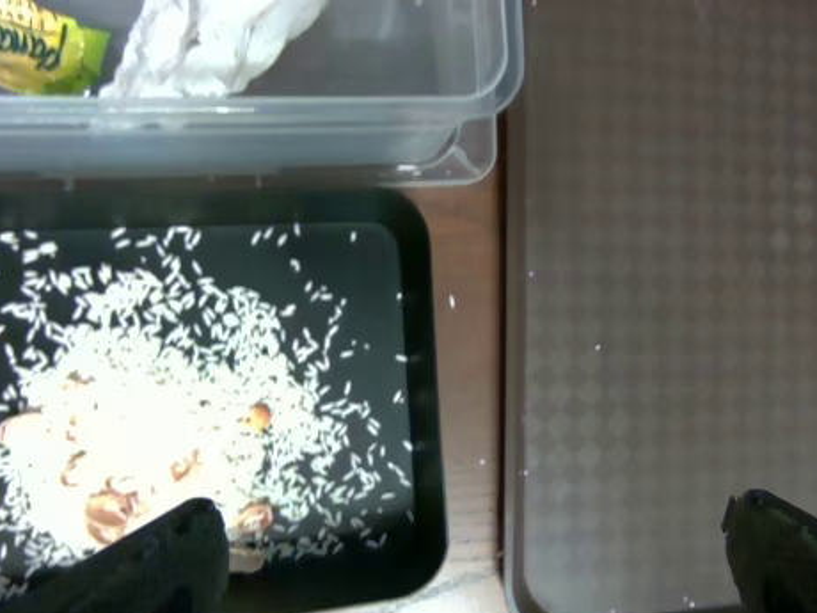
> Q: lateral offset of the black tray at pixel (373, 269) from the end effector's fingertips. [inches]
1.9 in left
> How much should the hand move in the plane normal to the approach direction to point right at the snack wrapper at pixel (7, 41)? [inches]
7.8 in left / 2.8 in up
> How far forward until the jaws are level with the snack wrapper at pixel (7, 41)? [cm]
around 20.1 cm
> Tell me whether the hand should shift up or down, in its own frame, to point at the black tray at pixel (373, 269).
down
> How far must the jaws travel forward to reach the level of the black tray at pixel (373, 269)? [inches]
around 8.1 in
